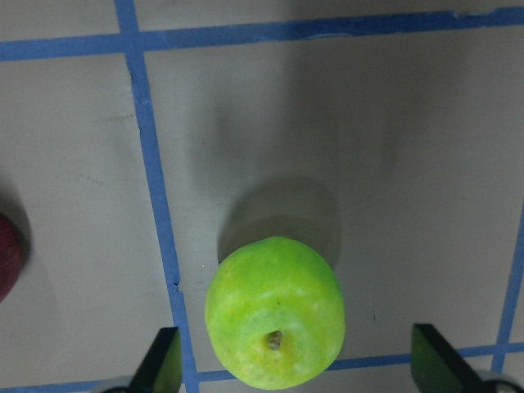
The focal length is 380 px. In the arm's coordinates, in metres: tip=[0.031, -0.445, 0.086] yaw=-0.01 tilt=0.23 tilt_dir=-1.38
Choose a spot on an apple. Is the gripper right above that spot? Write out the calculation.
Apple: at (275, 323)
Going straight down, the gripper lands at: (285, 288)
Offset right in the picture ≈ -0.006 m
Offset up in the picture ≈ -0.017 m
Picture right, in the arm's axes = (cos(yaw), sin(yaw)) = (cos(-0.01), sin(-0.01)) = (1.000, -0.010)
Picture up, in the arm's axes = (-sin(yaw), cos(yaw)) = (0.010, 1.000)
Move = offset right · picture right + offset up · picture up = -0.006 · (1.000, -0.010) + (-0.017) · (0.010, 1.000) = (-0.006, -0.017) m
New position = tip + move = (0.031, -0.445) + (-0.006, -0.017) = (0.025, -0.462) m
Length of the move = √((-0.006)² + (-0.017)²) = 0.018 m
Lined up (within 0.02 m)? 0.018 < 0.02, so yes
